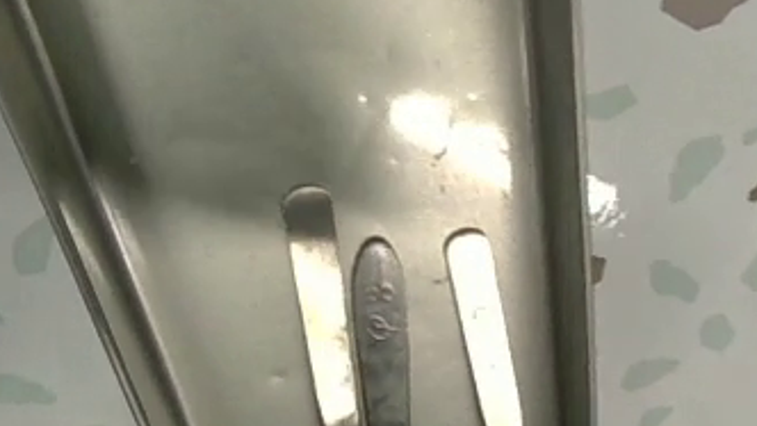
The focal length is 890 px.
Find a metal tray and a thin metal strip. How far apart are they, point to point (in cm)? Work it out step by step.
Metal tray: at (349, 30), depth ≈ 16.0 cm
Thin metal strip: at (308, 222), depth ≈ 17.9 cm
Gap in the image plane ≈ 3.5 cm
Depth gap = 17.9 - 16.0 = 1.9 cm
Distance = √(gap in the image plane² + depth gap²) = √(3.5² + 1.9²) = 4.0 cm
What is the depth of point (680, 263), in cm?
20.8
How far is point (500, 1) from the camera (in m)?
0.16
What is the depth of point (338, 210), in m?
0.18
